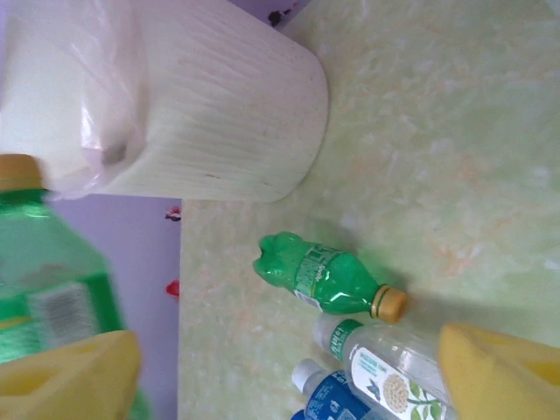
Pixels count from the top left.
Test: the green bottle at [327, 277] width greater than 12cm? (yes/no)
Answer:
No.
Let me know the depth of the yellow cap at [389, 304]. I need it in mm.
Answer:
284mm.
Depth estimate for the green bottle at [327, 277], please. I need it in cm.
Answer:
31.0cm.
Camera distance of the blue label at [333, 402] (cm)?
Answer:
28.3cm.
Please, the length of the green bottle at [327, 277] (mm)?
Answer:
154mm.
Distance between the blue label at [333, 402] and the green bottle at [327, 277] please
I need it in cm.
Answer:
10.3cm.
